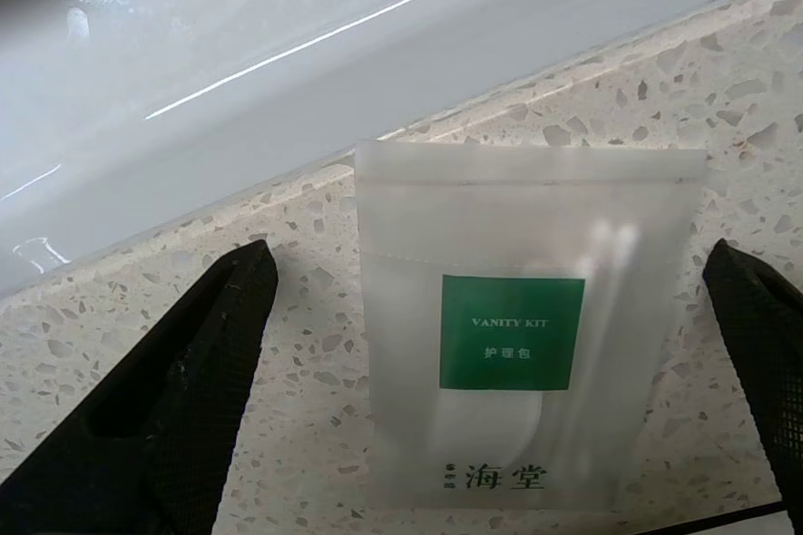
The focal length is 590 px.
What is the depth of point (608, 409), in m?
0.144
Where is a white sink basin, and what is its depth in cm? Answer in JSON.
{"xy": [88, 80], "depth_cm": 24.0}
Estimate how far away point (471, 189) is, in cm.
11.7
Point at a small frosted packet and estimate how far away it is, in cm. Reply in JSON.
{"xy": [519, 325], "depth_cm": 13.2}
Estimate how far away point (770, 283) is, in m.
0.106
